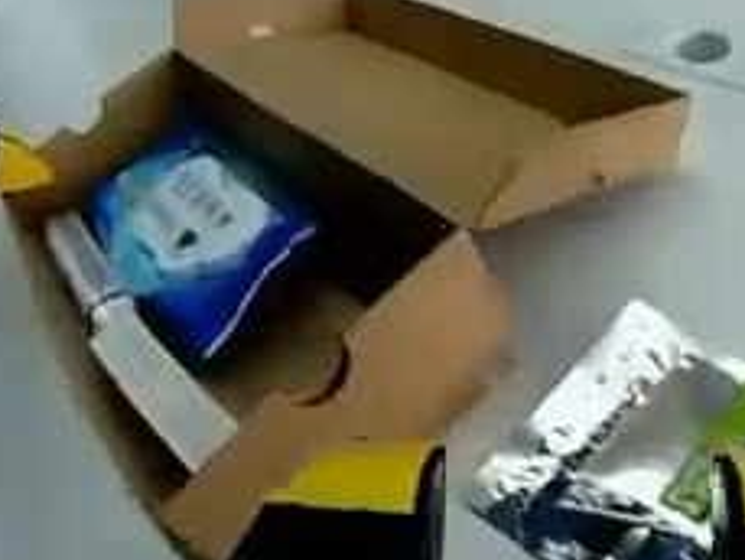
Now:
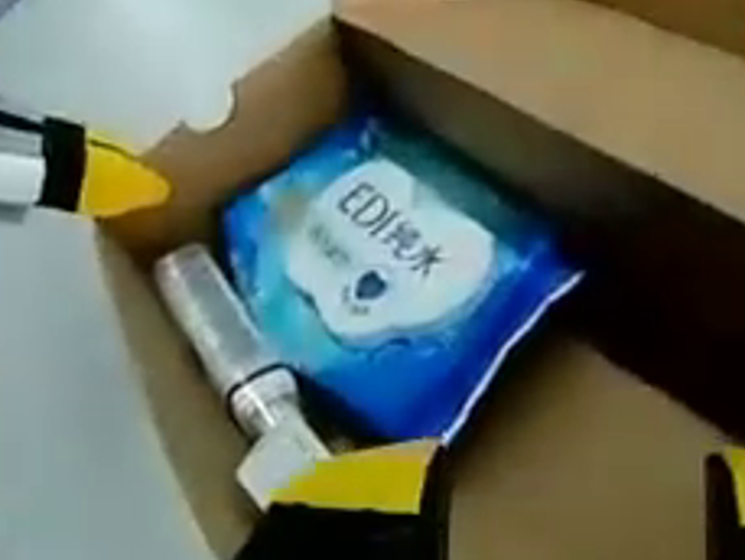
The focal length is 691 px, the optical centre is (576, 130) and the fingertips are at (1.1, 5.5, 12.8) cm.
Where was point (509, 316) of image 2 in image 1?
[267, 252]
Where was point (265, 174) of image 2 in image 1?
[121, 165]
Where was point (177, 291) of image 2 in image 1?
[56, 242]
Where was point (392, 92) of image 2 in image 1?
[211, 107]
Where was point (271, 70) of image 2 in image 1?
[127, 88]
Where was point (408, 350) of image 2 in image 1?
[206, 279]
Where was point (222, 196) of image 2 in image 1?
[92, 180]
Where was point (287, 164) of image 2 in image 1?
[138, 158]
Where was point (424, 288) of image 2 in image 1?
[220, 238]
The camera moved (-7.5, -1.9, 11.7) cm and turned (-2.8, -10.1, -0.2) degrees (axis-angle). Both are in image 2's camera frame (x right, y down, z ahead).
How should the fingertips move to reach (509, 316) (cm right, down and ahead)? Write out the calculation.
In image 1: (267, 252)
Lens distortion: too large to triangulate
Depth by eye: about 23.5 cm
Right of the camera: about -2.3 cm
Down from the camera: about 6.5 cm
Offset = (right, down, depth) - fingertips = (-2.3, 6.5, 23.5) - (1.1, 5.5, 12.8) = (-3.4, 1.0, 10.7) cm
Between the fingers? no
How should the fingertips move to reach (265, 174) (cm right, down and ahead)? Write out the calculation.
In image 1: (121, 165)
Lens distortion: too large to triangulate
Depth by eye: about 31.7 cm
Right of the camera: about -15.4 cm
Down from the camera: about 2.2 cm
Offset = (right, down, depth) - fingertips = (-15.4, 2.2, 31.7) - (1.1, 5.5, 12.8) = (-16.5, -3.3, 18.9) cm
Between the fingers? no
